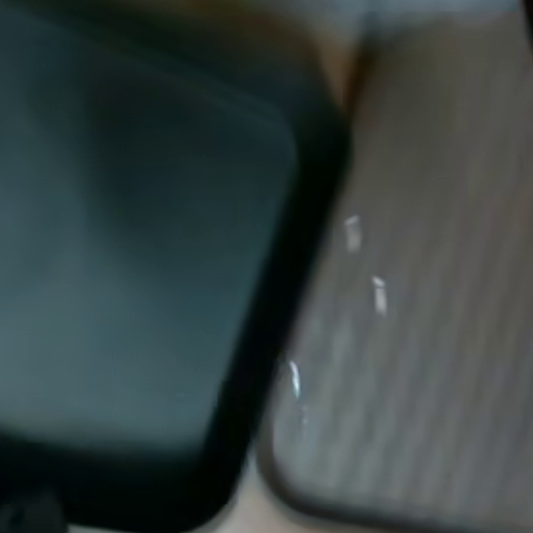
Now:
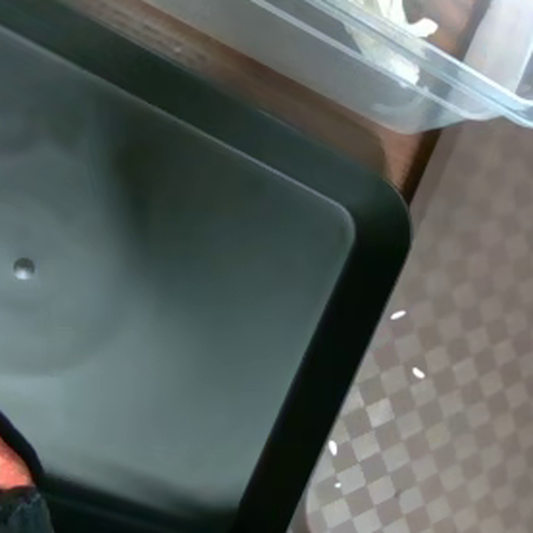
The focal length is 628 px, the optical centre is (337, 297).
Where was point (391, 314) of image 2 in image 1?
[345, 234]
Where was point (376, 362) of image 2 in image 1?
[333, 287]
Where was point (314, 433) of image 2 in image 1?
[269, 365]
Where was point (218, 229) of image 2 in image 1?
[145, 156]
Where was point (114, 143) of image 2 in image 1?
[17, 68]
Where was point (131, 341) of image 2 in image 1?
[64, 284]
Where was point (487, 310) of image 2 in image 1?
[450, 223]
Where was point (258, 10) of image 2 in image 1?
out of view
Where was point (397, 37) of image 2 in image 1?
out of view
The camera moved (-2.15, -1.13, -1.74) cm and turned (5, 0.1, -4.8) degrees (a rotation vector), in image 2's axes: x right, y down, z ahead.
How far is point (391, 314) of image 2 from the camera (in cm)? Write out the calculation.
In image 1: (345, 234)
Lens distortion: small
Without the rotation = (345, 234) rotated by (-5, -0.1, 4.8) degrees = (347, 290)
Parallax in x = 347 − 391 = -44 px
Pixels from centre = 347 − 337 = 10 px
Depth = (focal length × move right − pixels from centre × move ahead) / parallax = (628 × (-2.15) − 10 × (-1.74)) / (-44) = (-1350.2 − (-17.4)) / (-44) = -1332.8 / (-44) = 30.3 cm
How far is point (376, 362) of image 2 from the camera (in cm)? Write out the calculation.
In image 1: (333, 287)
Lens distortion: small
Without the rotation = (333, 287) rotated by (-5, -0.1, 4.8) degrees = (330, 341)
Parallax in x = 330 − 376 = -46 px
Pixels from centre = 330 − 337 = -7 px
Depth = (focal length × move right − pixels from centre × move ahead) / parallax = (628 × (-2.15) − (-7) × (-1.74)) / (-46) = (-1350.2 − 12.18) / (-46) = -1362.38 / (-46) = 29.6 cm
